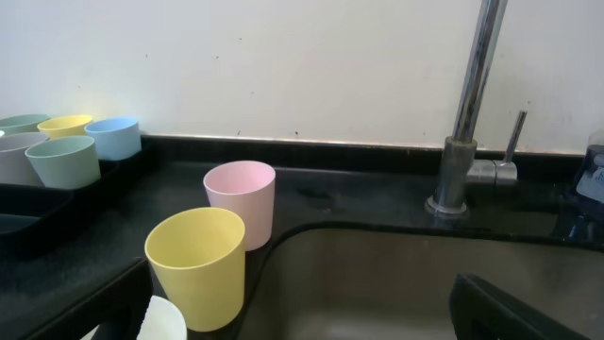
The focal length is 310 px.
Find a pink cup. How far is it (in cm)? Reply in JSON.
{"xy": [240, 180], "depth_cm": 36.5}
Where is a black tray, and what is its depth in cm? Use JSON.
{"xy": [66, 212], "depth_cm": 37.2}
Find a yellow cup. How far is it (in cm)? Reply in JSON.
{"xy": [193, 244], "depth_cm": 27.9}
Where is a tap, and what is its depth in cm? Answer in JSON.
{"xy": [462, 170], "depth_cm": 38.5}
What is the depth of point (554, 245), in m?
0.352
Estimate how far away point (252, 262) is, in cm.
33.8
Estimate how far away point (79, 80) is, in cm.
53.8
